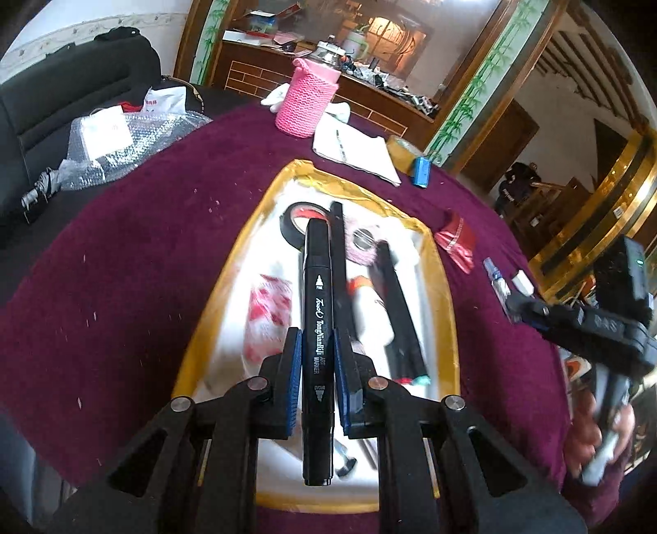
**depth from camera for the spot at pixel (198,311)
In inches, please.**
The depth is 6.7 in.

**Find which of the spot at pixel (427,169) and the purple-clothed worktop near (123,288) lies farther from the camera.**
The spot at pixel (427,169) is further away.

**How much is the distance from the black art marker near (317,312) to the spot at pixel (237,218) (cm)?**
Just about 16.0 cm.

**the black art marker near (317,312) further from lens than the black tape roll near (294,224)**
no

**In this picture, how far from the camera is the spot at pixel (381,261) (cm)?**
Maybe 24.2 cm.

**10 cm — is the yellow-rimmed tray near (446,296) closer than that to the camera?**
no

